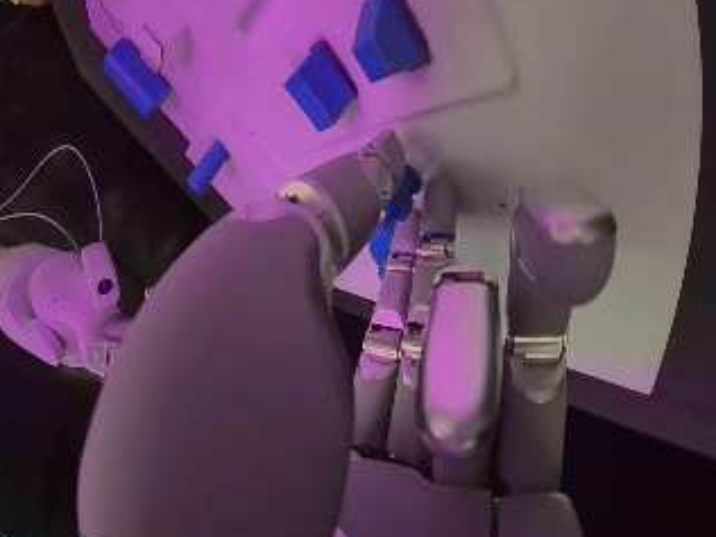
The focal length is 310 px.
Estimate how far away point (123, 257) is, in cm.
135.1
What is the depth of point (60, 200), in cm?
102.0
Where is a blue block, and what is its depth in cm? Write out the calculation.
Location: (320, 84)
Edge pixels: (304, 63), (341, 112)
Size in pixels = sqrt((341 - 304)^2 + (112 - 63)^2) = 61 px
Real size: about 1.9 cm
Distance from the camera = focal length * real size / size in pixels = 310 * 1.9 / 61 = 9.7 cm
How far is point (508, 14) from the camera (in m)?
0.062
